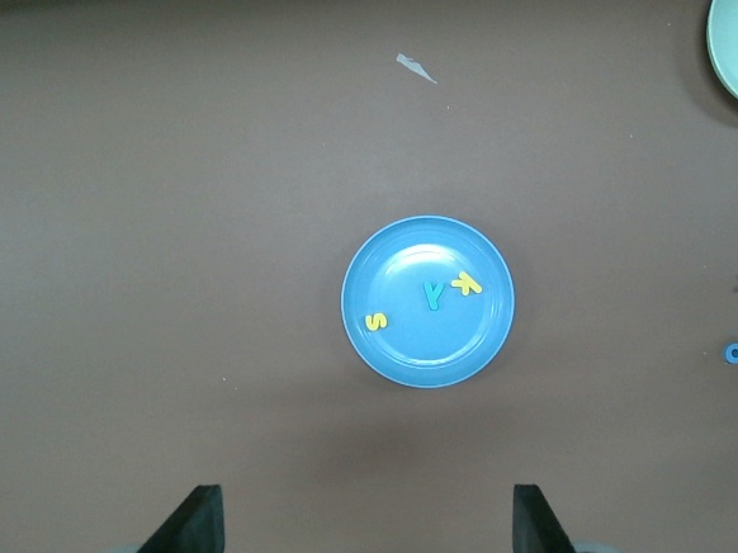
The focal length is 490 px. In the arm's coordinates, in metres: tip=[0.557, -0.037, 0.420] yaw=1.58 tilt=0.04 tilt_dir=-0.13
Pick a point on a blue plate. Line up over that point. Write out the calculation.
Blue plate: at (429, 294)
Where the gripper would land: (394, 319)
Offset right in the picture ≈ 0.041 m
Offset up in the picture ≈ 0.029 m
Picture right, in the arm's axes = (cos(yaw), sin(yaw)) = (cos(1.58), sin(1.58)) = (-0.009, 1.000)
Picture up, in the arm's axes = (-sin(yaw), cos(yaw)) = (-1.000, -0.009)
Move = offset right × picture right + offset up × picture up = 0.041 × (-0.009, 1.000) + 0.029 × (-1.000, -0.009) = (-0.029, 0.041) m
New position = tip + move = (0.557, -0.037) + (-0.029, 0.041) = (0.528, 0.004) m
Distance to move = √((-0.029)² + 0.041²) = 0.050 m
Lined up already (within 0.02 m)? 0.050 ≥ 0.02, so no
